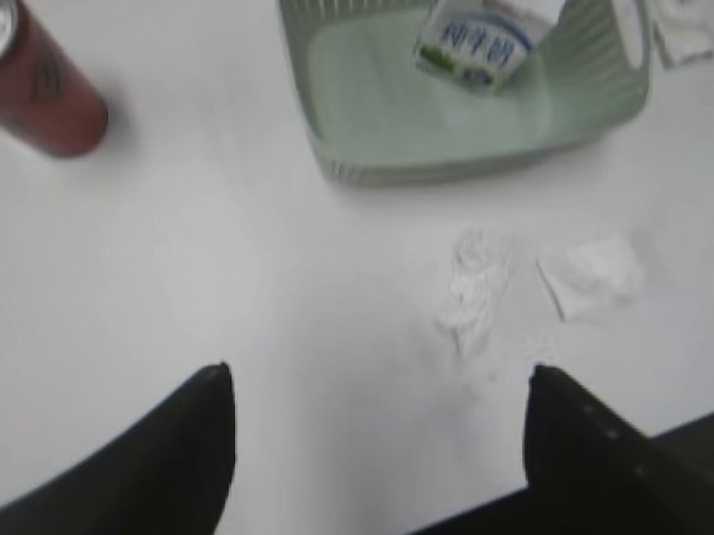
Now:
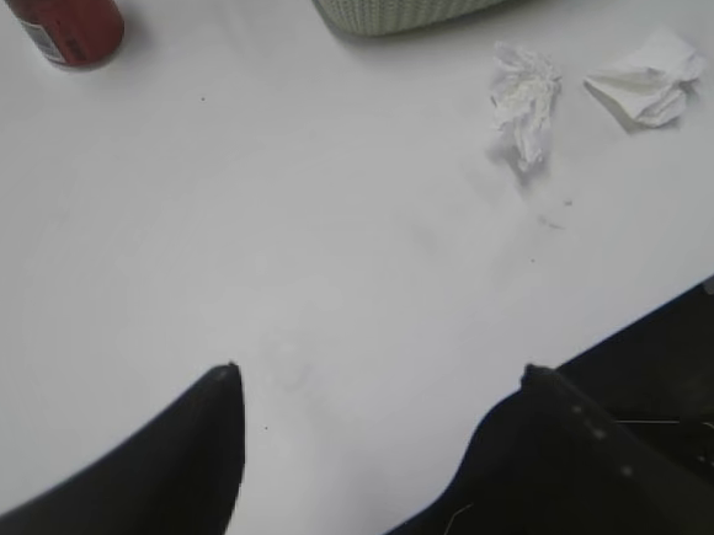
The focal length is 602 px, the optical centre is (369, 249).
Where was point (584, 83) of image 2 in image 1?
[536, 262]
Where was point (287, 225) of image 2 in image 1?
[245, 356]
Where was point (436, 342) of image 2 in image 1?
[352, 488]
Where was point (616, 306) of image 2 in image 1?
[503, 480]
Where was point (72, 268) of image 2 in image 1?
[43, 364]
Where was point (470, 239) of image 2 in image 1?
[401, 398]
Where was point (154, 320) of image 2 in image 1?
[114, 428]
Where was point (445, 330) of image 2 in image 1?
[361, 478]
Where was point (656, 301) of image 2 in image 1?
hidden
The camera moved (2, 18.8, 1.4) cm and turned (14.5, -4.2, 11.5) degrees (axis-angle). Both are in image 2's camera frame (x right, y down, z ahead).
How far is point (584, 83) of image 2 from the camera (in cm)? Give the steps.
Match in image 1: (536, 262)
Lens distortion: small
Without the rotation = (536, 262) rotated by (-14.5, 4.2, -11.5) degrees = (606, 379)
Parallax in y = 379 − 83 = 296 px
Pixels from centre = 379 − 249 = 130 px
Depth = (focal length × move down − pixels from centre × move ahead) ÷ parallax = (602 × 18.8 − 130 × 1.4) ÷ 296 = (11317.6 − 182) ÷ 296 = 11135.6 ÷ 296 = 37.6 cm
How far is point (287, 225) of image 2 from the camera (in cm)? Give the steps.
Match in image 1: (245, 356)
Lens distortion: small
Without the rotation = (245, 356) rotated by (-14.5, 4.2, -11.5) degrees = (323, 542)
Parallax in y = 542 − 225 = 317 px
Pixels from centre = 542 − 249 = 293 px
Depth = (focal length × move down − pixels from centre × move ahead) ÷ parallax = (602 × 18.8 − 293 × 1.4) ÷ 317 = (11317.6 − 410.2) ÷ 317 = 10907.4 ÷ 317 = 34.4 cm
